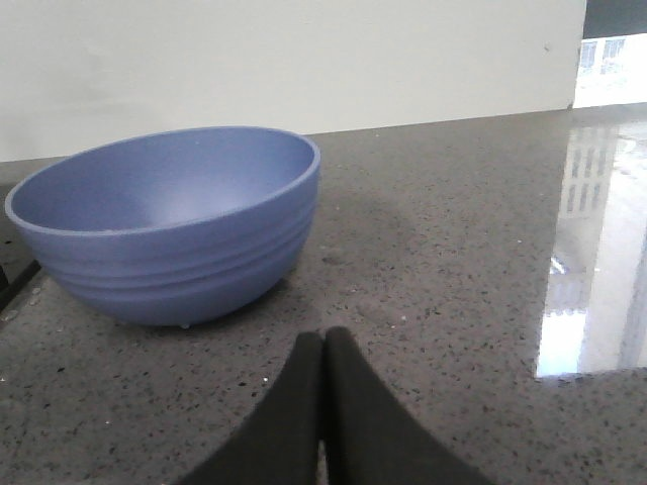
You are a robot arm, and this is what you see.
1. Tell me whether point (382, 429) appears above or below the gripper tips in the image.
below
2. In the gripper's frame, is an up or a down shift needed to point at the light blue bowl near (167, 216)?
down
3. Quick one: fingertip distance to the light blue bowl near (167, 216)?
about 227 mm
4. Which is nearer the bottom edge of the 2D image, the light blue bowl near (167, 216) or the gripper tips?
the gripper tips
